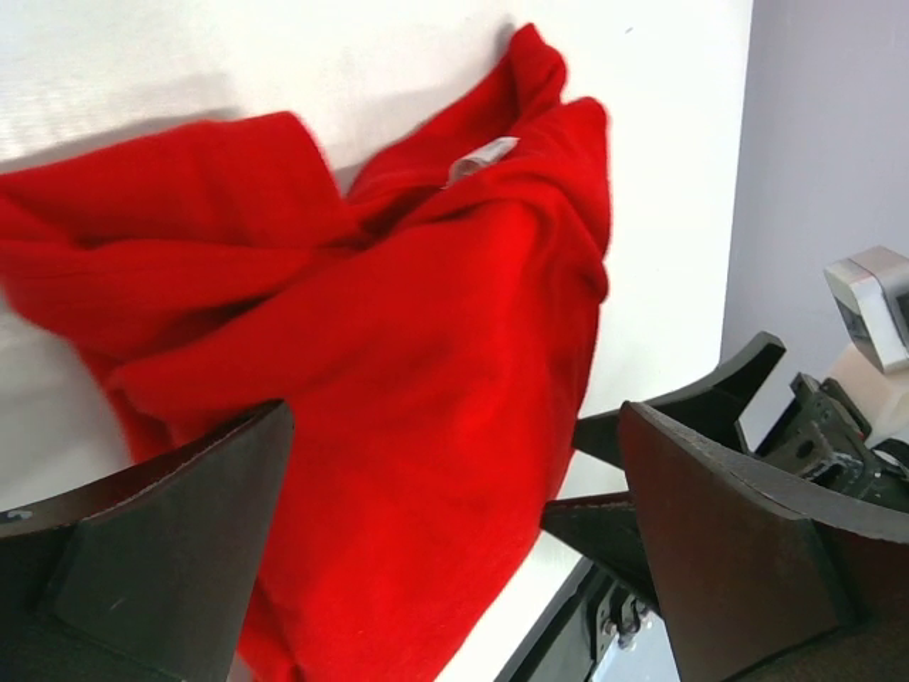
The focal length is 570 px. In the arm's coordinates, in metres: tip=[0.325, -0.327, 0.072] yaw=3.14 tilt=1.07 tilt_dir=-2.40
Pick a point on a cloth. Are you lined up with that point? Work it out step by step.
Cloth: pixel (418, 316)
Spot straight below the gripper: (383, 403)
Offset right in the image ≈ 0.007 m
Offset up in the image ≈ 0.024 m
Image right, in the arm's axes = (cos(yaw), sin(yaw)) = (cos(3.14), sin(3.14)) = (-1.000, 0.002)
Image up, in the arm's axes = (-sin(yaw), cos(yaw)) = (-0.002, -1.000)
Move = offset right * image right + offset up * image up = 0.007 * (-1.000, 0.002) + 0.024 * (-0.002, -1.000) = (-0.007, -0.024) m
Target = tip + move = (0.325, -0.327) + (-0.007, -0.024) = (0.318, -0.351) m
Length of the move = sqrt((-0.007)^2 + (-0.024)^2) = 0.025 m
Lined up (within 0.02 m)? 0.025 >= 0.02, so no
